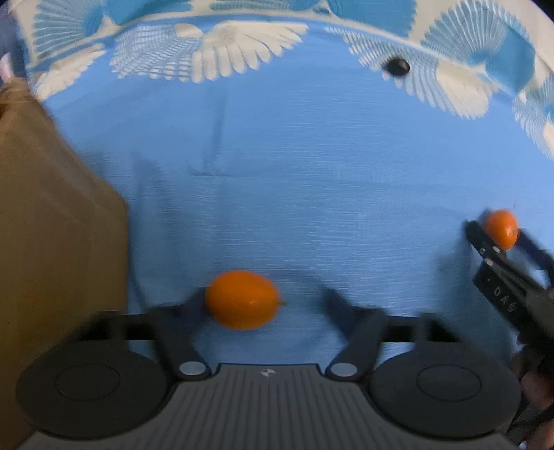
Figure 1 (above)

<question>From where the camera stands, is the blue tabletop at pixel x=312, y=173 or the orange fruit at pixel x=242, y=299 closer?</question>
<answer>The orange fruit, by the look of it.</answer>
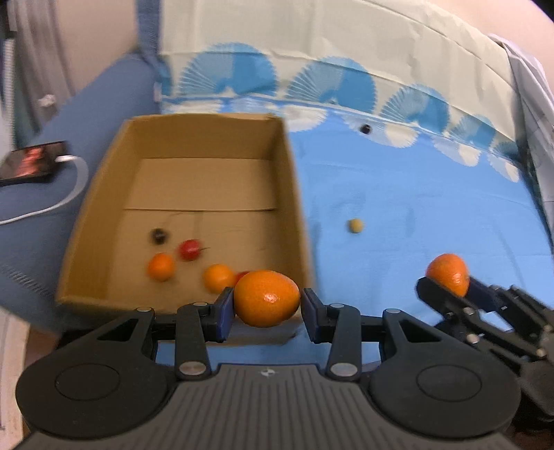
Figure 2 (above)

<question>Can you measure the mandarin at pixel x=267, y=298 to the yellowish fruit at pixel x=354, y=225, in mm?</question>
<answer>My estimate is 360 mm.</answer>
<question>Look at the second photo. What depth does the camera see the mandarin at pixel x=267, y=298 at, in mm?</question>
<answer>Estimated at 122 mm.</answer>
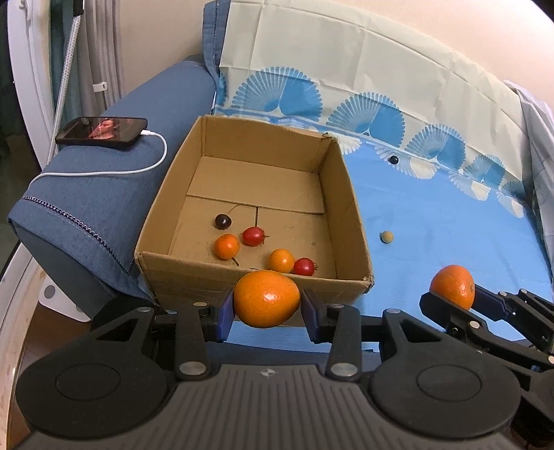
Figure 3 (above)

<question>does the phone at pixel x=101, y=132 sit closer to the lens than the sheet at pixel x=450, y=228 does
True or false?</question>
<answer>true</answer>
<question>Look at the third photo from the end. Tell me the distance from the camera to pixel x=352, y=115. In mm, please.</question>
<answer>204 mm, roughly.</answer>
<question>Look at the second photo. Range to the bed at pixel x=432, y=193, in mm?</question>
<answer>537 mm from the camera.</answer>
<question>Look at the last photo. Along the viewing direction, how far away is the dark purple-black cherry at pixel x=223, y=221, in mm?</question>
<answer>I'd estimate 416 mm.</answer>
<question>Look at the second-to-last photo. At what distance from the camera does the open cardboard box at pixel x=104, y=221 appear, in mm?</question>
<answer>Somewhere near 324 mm.</answer>
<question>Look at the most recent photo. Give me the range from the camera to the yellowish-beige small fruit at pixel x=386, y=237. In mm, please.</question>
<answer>It's about 498 mm away.</answer>
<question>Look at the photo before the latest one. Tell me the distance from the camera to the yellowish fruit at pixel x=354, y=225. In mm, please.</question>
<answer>It's roughly 445 mm from the lens.</answer>
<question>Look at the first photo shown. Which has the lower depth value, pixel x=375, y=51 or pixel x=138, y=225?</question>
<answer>Pixel x=138, y=225 is in front.</answer>
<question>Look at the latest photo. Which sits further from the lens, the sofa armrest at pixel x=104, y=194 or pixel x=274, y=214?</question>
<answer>The more distant is pixel x=274, y=214.</answer>
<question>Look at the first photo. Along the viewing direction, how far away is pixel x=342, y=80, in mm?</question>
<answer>That's 218 mm.</answer>
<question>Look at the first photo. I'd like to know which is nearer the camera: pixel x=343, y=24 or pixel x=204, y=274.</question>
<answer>Pixel x=204, y=274 is in front.</answer>
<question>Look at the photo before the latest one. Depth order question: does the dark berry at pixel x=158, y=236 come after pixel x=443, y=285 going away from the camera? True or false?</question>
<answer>true</answer>
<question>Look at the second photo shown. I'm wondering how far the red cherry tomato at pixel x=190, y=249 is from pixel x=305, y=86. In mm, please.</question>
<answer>~546 mm</answer>
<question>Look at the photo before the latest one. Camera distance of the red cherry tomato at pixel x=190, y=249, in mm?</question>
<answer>346 mm.</answer>
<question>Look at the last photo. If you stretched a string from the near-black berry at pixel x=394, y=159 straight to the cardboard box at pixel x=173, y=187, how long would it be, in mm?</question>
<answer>That's roughly 650 mm.</answer>
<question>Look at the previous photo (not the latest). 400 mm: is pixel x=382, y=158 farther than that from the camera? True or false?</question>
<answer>true</answer>
